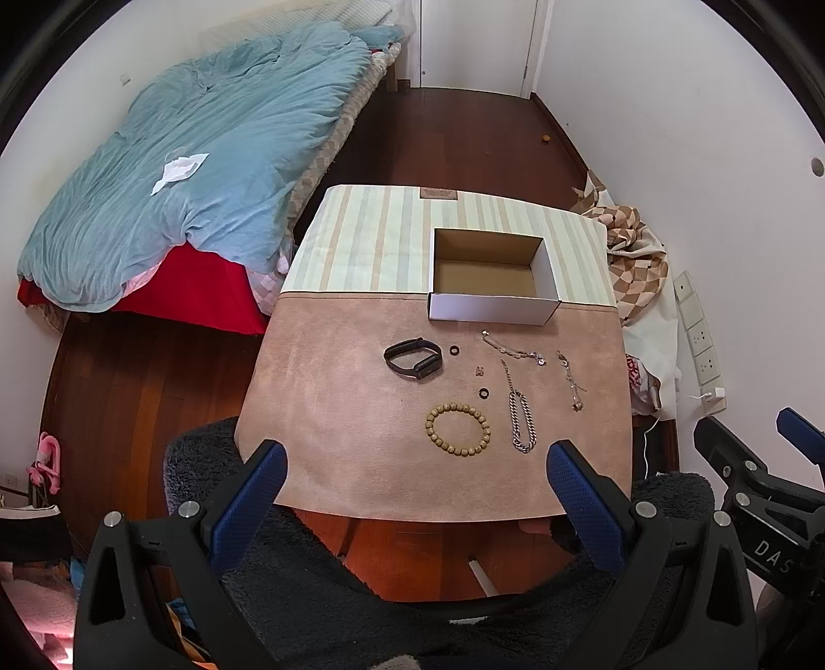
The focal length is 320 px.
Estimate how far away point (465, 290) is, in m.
0.474
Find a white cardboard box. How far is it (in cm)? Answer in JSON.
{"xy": [485, 275], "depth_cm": 48.7}
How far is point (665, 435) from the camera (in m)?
0.752
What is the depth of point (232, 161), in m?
0.425
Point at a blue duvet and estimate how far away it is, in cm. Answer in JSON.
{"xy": [256, 105], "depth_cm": 57.8}
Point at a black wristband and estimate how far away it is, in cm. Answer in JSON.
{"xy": [431, 364], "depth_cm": 40.5}
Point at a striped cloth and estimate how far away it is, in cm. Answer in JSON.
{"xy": [367, 236], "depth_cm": 52.3}
